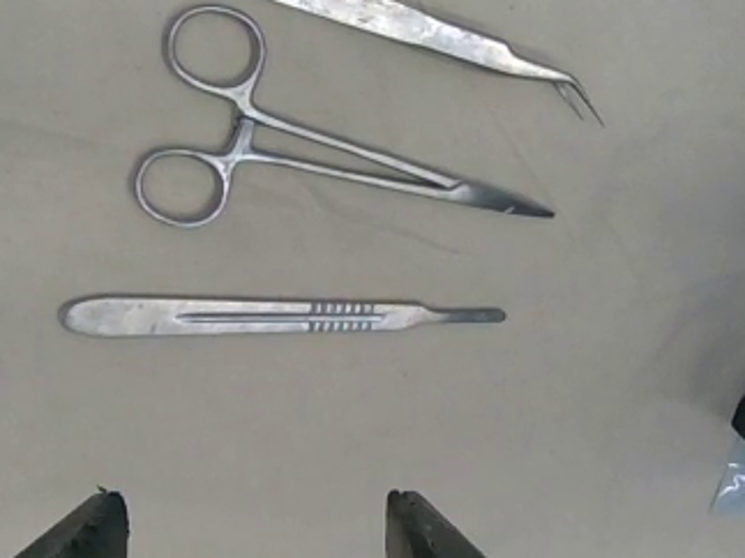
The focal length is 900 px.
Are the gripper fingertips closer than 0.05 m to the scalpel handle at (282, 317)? no
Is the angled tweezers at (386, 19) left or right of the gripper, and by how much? 1.2 in right
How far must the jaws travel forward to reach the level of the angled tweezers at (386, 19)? 5.6 in
